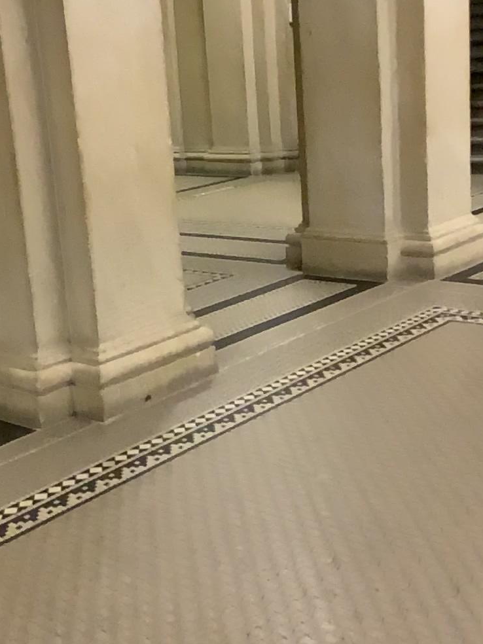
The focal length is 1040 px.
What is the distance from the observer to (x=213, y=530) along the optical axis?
3182 millimetres

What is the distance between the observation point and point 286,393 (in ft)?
14.3

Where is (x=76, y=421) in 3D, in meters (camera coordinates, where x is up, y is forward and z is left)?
(-0.40, 4.17, 0.66)

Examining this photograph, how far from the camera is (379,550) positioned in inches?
118

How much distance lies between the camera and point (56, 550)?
3121 millimetres

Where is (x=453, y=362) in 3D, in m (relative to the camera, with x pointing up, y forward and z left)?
(-0.18, 4.55, -0.92)

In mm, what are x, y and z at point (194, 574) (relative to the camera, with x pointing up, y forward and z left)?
(-702, 2926, 134)

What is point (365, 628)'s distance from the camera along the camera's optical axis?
2.61 meters

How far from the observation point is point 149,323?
4420mm

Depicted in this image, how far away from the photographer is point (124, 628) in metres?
2.67

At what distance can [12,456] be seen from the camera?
3.85 m

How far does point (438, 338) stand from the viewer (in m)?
4.90
